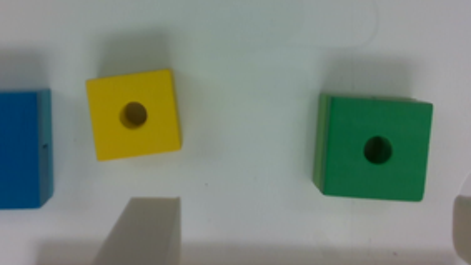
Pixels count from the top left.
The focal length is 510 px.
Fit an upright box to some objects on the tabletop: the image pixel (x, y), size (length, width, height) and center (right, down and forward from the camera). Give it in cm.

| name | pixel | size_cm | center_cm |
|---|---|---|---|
| yellow block | [132, 115] | [4.9, 4.6, 3.0] | [-5.8, -1.2, 30.1] |
| green block | [365, 147] | [6.0, 5.7, 3.1] | [7.7, 0.6, 31.3] |

